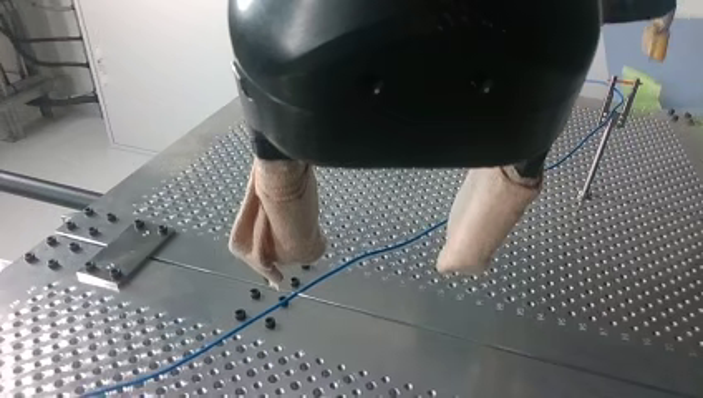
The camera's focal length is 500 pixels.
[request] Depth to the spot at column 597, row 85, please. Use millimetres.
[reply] 1119 millimetres
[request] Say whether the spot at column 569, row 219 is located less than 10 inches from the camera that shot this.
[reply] No
